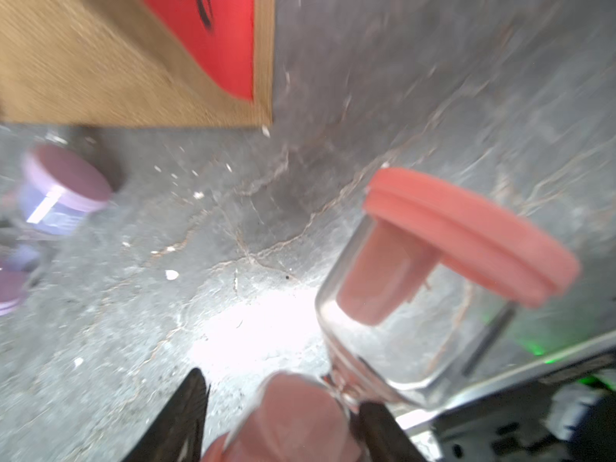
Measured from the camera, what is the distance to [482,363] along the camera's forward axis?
0.20m

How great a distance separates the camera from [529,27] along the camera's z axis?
0.17 metres

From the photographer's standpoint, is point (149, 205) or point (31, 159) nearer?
point (31, 159)

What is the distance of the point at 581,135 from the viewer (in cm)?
18.0

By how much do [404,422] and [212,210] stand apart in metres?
0.20

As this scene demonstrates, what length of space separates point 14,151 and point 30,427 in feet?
0.65

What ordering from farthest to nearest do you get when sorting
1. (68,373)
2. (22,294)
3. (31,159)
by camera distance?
(68,373) → (22,294) → (31,159)

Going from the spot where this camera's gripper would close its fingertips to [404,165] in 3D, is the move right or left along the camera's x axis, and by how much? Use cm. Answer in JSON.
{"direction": "right", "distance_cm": 7.1}

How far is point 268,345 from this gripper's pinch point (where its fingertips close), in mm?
94

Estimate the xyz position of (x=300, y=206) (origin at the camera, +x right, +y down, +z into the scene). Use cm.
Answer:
(-0.6, -1.5, 17.3)

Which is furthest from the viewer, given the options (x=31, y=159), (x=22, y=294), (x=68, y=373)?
(x=68, y=373)

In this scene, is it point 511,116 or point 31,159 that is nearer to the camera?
point 31,159

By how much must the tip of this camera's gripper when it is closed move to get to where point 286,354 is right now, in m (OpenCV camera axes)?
(-0.006, 0.032, 0.090)

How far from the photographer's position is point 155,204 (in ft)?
0.54

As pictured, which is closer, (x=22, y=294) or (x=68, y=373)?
(x=22, y=294)

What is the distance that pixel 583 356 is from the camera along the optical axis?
19.9 cm

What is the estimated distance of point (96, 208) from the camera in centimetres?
14.2

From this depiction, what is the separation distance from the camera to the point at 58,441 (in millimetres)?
182

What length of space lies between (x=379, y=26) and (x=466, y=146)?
88 mm

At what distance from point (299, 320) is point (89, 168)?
0.551 feet

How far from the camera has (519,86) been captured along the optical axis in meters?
0.17

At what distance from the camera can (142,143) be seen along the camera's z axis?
16.0 cm

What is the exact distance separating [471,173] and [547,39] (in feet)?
0.27

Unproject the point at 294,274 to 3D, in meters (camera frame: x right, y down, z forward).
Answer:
(-0.010, 0.028, 0.178)

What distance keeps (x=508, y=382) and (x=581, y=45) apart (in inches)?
8.02

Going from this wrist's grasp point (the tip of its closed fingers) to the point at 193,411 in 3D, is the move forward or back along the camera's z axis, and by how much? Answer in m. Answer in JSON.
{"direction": "back", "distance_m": 0.018}

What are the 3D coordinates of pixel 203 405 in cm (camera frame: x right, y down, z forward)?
(-3.5, 5.4, 8.3)
